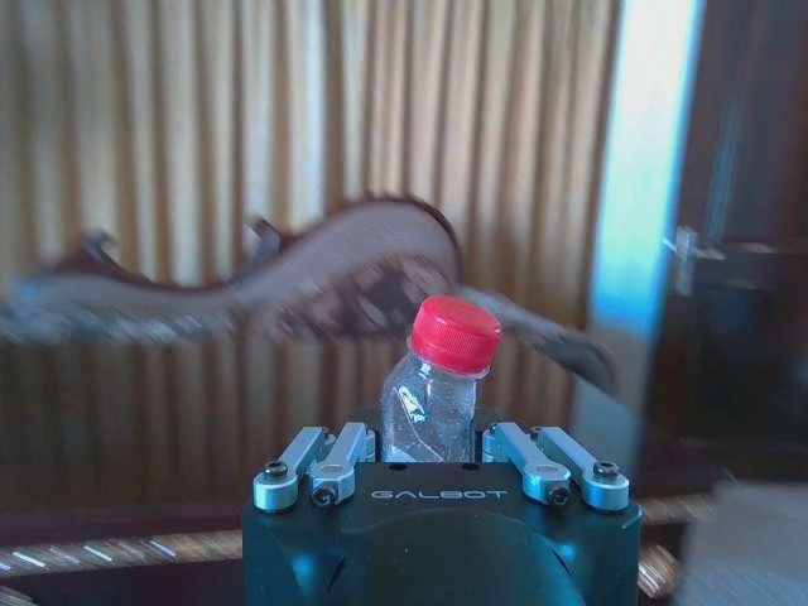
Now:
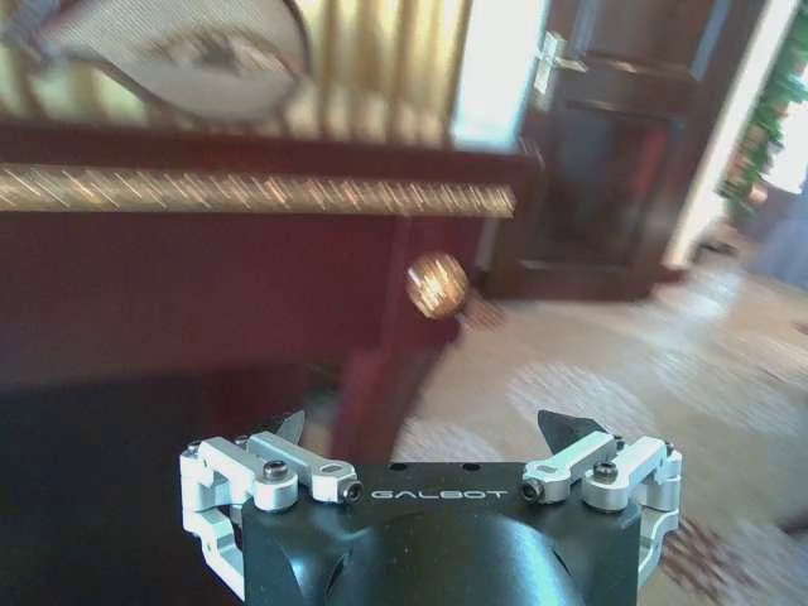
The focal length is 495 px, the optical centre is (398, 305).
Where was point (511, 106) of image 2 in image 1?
[650, 290]
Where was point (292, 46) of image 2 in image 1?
[448, 258]
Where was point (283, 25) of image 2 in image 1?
[440, 241]
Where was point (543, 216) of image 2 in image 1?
[697, 392]
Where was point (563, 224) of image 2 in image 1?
[721, 399]
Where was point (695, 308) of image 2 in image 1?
out of view
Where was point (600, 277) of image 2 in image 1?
[775, 455]
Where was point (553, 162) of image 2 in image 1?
[701, 339]
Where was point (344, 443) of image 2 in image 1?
out of view
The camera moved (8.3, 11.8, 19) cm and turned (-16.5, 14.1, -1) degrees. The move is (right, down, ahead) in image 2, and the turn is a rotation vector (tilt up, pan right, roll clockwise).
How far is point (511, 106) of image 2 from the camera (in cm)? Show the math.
Same point in image 1: (650, 290)
Lens distortion: small
Corrected for the turn = (650, 290) rotated by (16.5, -14.1, 1) degrees = (520, 153)
Disparity in y = 153 - 106 = 47 px
Pixels from centre = 153 - 305 = -152 px
Depth = (focal length · move down - pixels from centre · move ahead) / disparity = (495 · 11.8 - (-152) · 19) / 47 = (5841 - (-2888)) / 47 = 8729 / 47 = 185.7 cm
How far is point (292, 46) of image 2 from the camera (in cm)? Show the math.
Same point in image 1: (448, 258)
Lens distortion: small
Corrected for the turn = (448, 258) rotated by (16.5, -14.1, 1) degrees = (326, 104)
Disparity in y = 104 - 46 = 58 px
Pixels from centre = 104 - 305 = -201 px
Depth = (focal length · move down - pixels from centre · move ahead) / disparity = (495 · 11.8 - (-201) · 19) / 58 = (5841 - (-3819)) / 58 = 9660 / 58 = 166.6 cm
